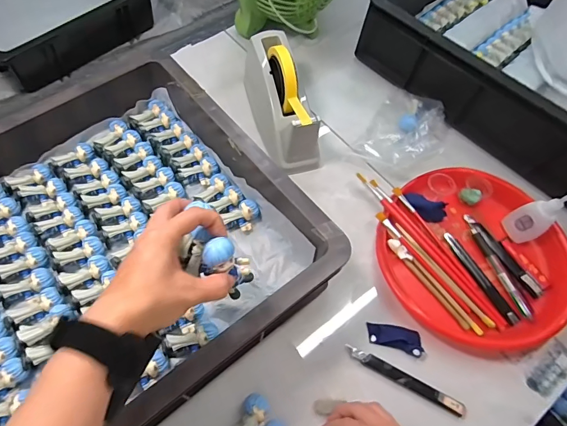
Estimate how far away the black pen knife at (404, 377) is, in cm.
45.5
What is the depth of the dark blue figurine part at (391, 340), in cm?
47.8
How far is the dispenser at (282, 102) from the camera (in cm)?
60.0
